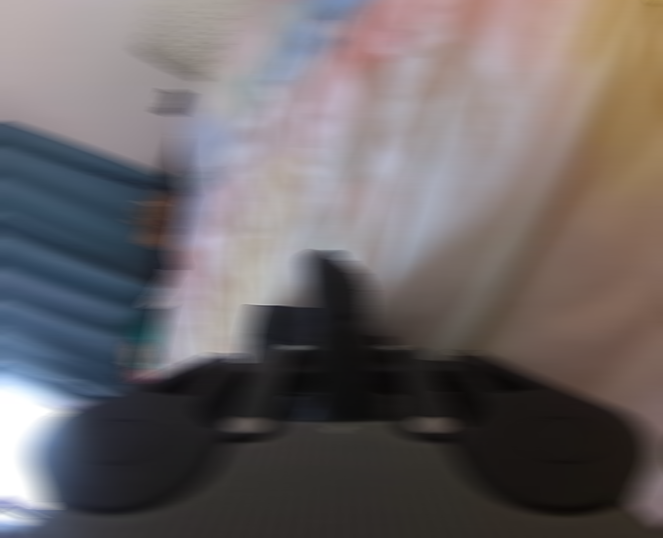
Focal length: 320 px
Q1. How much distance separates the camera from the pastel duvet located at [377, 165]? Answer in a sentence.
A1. The pastel duvet located at [377, 165] appears at a camera distance of 198 mm.

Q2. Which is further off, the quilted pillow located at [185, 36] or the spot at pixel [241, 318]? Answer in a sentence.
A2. Comparing the quilted pillow located at [185, 36] with the spot at pixel [241, 318], the object at greater depth is the quilted pillow located at [185, 36].

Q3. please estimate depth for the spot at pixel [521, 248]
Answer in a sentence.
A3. Relative to the camera, the spot at pixel [521, 248] sits at a depth of 104 mm.

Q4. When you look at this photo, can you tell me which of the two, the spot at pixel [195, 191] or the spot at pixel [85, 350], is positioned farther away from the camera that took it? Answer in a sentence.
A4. Between the spot at pixel [195, 191] and the spot at pixel [85, 350], the one lying at greater depth is the spot at pixel [85, 350].

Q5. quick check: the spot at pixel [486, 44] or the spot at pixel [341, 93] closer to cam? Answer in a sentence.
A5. Between the spot at pixel [486, 44] and the spot at pixel [341, 93], the one more in the foreground is the spot at pixel [486, 44].

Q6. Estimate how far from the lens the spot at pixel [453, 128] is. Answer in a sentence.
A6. Measured from the camera, the spot at pixel [453, 128] is 148 mm away.

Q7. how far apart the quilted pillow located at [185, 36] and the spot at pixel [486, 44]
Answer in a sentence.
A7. The spot at pixel [486, 44] lies at a distance from the quilted pillow located at [185, 36] of about 1101 mm.

